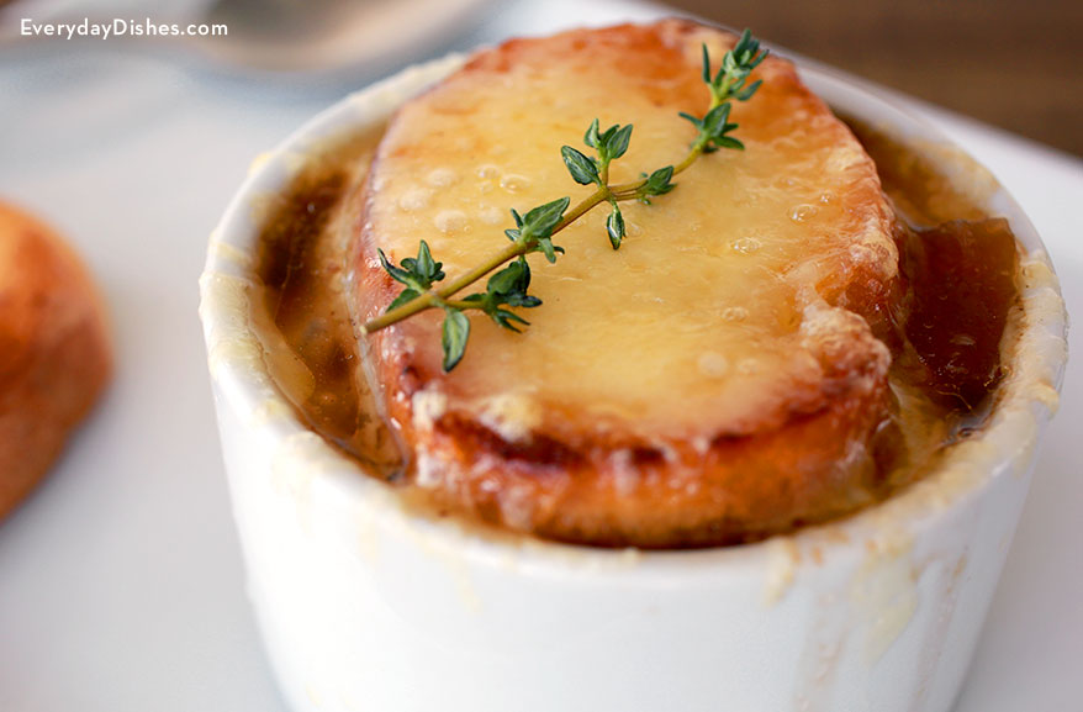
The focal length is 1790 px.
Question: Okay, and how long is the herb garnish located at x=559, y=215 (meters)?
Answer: 0.053 metres.

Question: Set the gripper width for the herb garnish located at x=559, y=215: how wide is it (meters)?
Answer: 0.012 metres.

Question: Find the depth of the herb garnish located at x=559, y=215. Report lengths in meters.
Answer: 0.198 metres.

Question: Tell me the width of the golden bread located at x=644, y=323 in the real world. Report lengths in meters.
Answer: 0.059 metres.

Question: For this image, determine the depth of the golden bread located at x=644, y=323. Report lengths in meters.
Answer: 0.195 metres.

